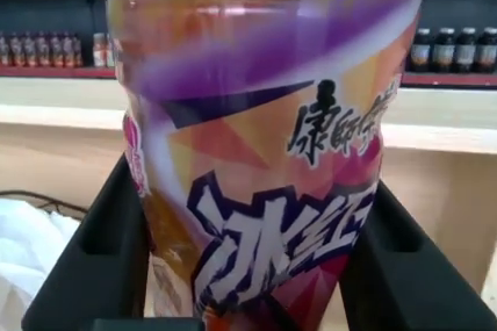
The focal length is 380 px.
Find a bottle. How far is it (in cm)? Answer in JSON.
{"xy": [488, 44], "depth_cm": 144.8}
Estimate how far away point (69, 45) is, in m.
1.87
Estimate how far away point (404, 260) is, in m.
0.08
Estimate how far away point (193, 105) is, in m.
0.07
